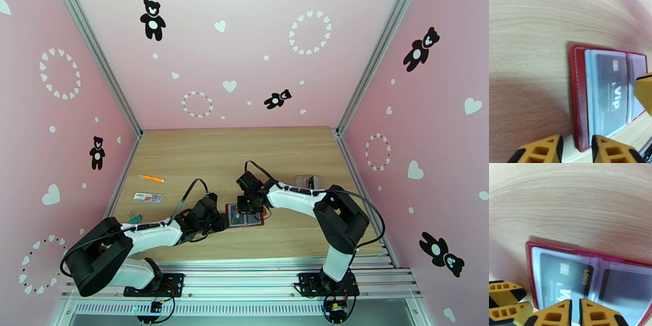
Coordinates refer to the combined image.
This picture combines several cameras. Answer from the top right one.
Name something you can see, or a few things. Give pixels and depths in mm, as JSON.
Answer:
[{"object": "dark credit card", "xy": [611, 94], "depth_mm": 109}]

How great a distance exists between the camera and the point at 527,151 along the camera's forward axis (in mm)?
58

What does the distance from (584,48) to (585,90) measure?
0.119 ft

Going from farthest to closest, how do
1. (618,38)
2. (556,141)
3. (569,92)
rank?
(618,38) > (569,92) > (556,141)

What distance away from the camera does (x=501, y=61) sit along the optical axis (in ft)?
0.221

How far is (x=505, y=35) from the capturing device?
6.7 cm

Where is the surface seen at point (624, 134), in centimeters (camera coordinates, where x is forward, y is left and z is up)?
(14.7, -8.4, -8.4)

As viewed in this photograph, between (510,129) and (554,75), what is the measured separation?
0.057m

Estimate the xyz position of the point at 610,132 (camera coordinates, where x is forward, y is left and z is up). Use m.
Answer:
(0.113, -0.045, -0.058)

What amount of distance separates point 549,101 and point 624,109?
93 mm

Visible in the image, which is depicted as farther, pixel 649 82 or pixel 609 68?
pixel 609 68

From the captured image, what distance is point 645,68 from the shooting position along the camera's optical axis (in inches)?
6.18

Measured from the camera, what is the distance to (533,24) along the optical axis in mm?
77

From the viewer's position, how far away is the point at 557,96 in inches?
3.57

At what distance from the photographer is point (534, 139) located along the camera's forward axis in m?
0.081

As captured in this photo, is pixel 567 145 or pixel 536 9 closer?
pixel 536 9

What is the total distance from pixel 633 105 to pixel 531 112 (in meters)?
0.129

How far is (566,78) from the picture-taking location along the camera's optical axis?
0.094m
